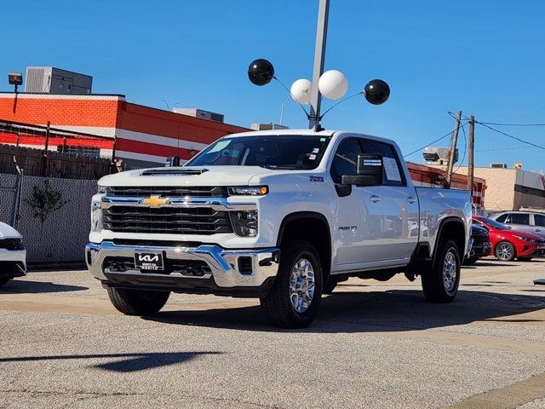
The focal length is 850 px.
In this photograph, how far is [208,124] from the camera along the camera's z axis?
34.9m

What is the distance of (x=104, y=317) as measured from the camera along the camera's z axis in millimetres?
9180

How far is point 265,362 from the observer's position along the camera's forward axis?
6586mm

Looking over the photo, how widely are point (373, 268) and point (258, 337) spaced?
8.59ft

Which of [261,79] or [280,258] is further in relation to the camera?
[261,79]

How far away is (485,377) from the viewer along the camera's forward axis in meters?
6.51

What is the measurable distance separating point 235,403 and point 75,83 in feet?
115

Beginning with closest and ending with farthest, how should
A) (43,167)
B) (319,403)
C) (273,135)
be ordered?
(319,403) → (273,135) → (43,167)

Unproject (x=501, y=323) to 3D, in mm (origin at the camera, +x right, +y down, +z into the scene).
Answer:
(2750, 1424, 10156)

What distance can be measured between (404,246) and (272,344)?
11.9ft

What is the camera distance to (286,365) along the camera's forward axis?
6.48 meters

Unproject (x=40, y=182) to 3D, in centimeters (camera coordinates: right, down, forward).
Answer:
(-475, -44, 1736)

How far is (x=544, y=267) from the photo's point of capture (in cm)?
2427

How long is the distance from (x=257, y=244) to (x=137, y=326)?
1539 mm

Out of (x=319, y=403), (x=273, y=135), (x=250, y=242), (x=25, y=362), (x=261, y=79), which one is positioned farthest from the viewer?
(x=261, y=79)

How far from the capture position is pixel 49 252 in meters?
17.5

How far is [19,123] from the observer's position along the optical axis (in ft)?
56.0

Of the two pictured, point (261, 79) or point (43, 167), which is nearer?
point (261, 79)

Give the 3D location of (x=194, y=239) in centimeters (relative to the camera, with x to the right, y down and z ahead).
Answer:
(-75, 34, 819)

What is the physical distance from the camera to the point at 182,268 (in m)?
8.24

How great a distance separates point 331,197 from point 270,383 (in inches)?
143

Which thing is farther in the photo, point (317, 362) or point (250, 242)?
point (250, 242)

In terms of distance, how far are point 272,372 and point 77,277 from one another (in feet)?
29.9
